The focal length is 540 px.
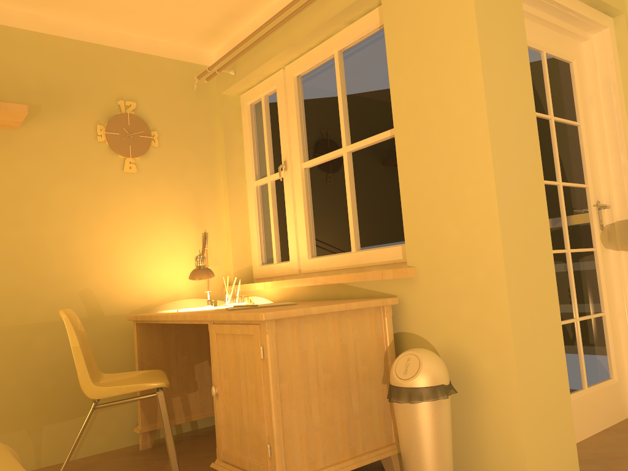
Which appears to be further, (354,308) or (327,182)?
(327,182)

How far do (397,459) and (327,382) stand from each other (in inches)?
18.6

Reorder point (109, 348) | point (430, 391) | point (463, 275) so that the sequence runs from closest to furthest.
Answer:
point (430, 391) < point (463, 275) < point (109, 348)

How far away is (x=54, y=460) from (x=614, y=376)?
113 inches

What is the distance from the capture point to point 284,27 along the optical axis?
9.82 ft

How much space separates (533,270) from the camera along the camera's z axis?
80.7 inches

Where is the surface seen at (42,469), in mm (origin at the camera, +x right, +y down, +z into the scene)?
(-1351, 1165, 2707)

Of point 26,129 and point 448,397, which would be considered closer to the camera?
point 448,397

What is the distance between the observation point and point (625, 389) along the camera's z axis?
278cm

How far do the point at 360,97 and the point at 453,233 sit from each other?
38.9 inches

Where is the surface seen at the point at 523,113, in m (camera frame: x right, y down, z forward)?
(0.83, -0.48, 2.14)

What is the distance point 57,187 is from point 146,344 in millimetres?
972

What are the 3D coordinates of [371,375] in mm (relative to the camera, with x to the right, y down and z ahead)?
(233, 570, 2211)

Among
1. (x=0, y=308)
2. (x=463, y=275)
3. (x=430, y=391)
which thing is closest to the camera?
(x=430, y=391)

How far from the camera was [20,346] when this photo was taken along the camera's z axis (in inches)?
108

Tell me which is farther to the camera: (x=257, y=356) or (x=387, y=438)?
(x=387, y=438)

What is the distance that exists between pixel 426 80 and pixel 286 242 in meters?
1.40

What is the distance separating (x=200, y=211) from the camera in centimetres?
344

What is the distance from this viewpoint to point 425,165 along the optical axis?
221 centimetres

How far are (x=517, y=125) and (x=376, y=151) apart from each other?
732 mm

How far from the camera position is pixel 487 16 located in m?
2.07

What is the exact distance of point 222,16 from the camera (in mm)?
3180

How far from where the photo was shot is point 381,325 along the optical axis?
2278 mm
